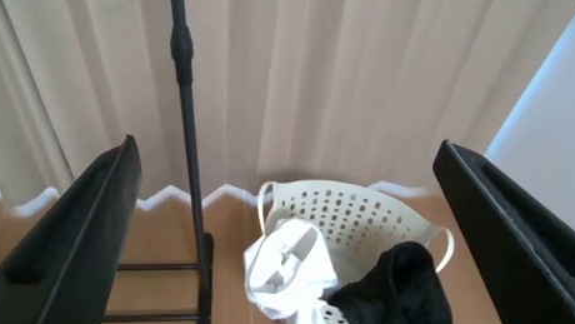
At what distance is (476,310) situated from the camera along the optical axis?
1282 millimetres

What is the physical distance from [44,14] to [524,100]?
1365mm

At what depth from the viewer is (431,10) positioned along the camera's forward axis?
3.456ft

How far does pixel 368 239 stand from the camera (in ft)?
4.090

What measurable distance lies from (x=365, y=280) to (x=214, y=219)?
2.028 feet

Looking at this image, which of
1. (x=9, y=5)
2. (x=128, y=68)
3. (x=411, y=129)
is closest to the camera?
(x=9, y=5)

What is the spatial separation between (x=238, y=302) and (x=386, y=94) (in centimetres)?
76.3

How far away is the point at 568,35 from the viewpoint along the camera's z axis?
1146 mm

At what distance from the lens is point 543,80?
1234 millimetres

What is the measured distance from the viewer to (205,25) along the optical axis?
1.017 metres

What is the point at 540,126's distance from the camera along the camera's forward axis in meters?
1.243

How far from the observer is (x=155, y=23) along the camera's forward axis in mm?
1014

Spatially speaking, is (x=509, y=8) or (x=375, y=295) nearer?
(x=375, y=295)

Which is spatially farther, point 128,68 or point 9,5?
point 128,68

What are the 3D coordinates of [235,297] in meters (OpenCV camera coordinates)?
(-0.158, 0.410, 1.211)

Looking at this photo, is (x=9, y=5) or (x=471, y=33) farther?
(x=471, y=33)

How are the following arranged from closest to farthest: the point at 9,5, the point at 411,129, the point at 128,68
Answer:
the point at 9,5
the point at 128,68
the point at 411,129

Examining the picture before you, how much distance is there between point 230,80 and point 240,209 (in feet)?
1.646

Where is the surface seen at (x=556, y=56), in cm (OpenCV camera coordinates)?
(74.7, -29.1, 118.3)

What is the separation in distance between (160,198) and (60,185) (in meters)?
0.333

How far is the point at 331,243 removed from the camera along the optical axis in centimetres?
131.8

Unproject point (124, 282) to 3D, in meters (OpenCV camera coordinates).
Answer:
(-0.502, 0.369, 1.202)

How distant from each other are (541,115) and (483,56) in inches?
10.22
